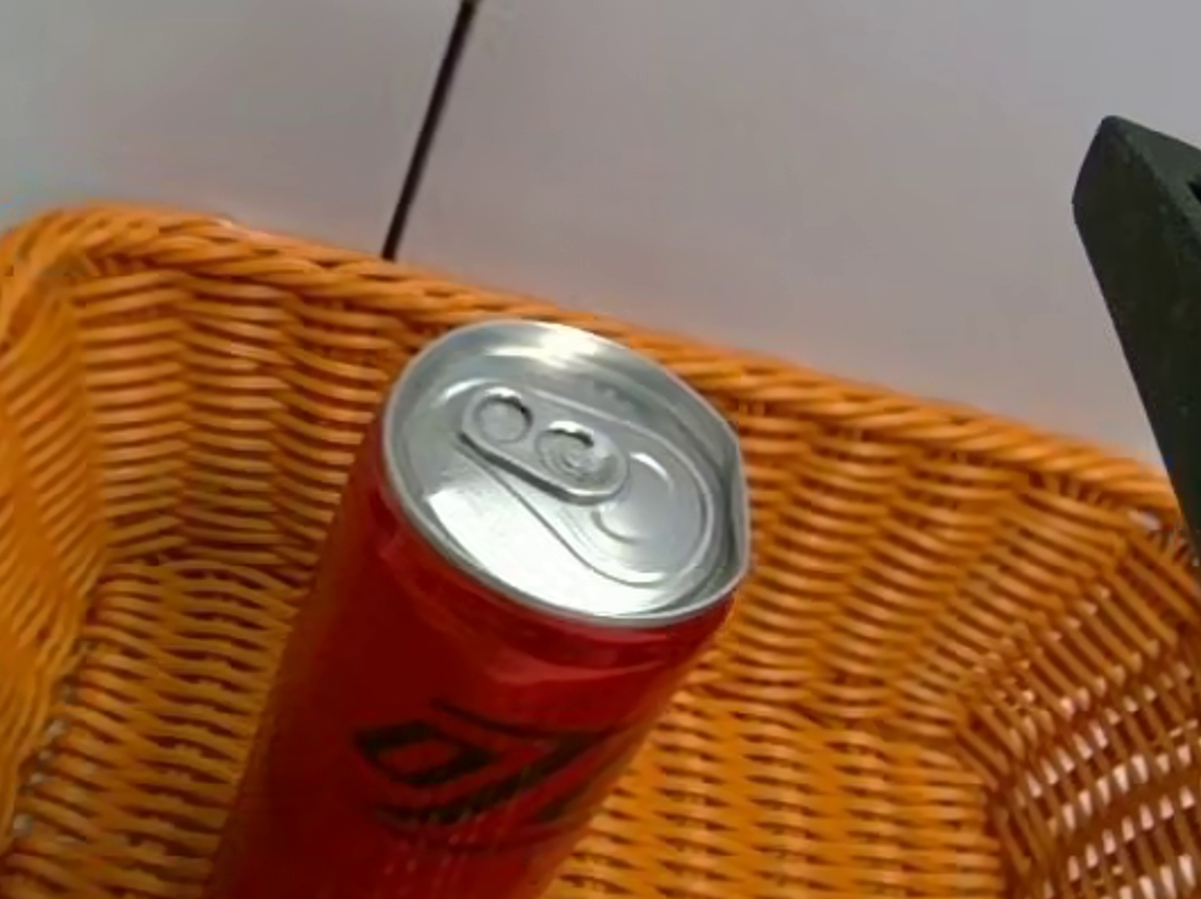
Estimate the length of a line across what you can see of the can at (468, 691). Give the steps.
Real span ≈ 5.3 cm
Edges: (295, 628), (633, 752)
Apparent span = √((633 − 295)² + (752 − 628)²) = 360 px
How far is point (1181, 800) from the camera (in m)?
0.314
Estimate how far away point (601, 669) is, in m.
0.190
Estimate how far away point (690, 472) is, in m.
0.208
